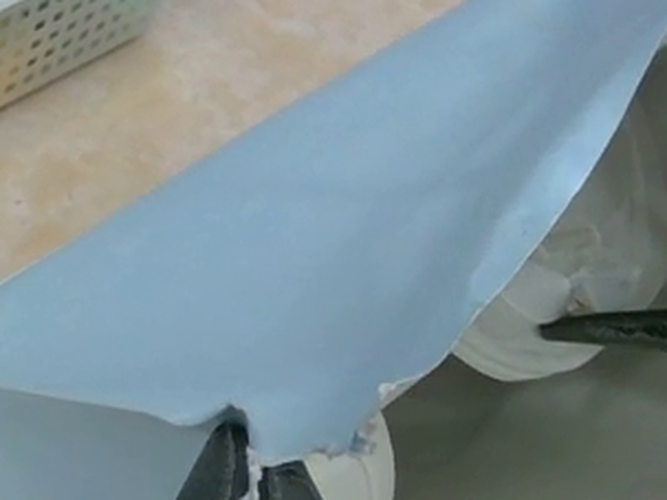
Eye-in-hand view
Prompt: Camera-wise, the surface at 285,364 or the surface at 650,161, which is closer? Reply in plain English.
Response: The surface at 285,364 is closer to the camera.

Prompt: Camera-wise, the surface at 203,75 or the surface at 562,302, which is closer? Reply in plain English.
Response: The surface at 562,302 is closer to the camera.

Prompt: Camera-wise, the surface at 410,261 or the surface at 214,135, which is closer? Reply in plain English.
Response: The surface at 410,261 is closer to the camera.

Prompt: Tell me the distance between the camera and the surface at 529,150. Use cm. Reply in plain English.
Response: Looks like 16.0 cm.

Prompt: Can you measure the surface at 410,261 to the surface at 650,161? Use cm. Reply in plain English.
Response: ~11.6 cm

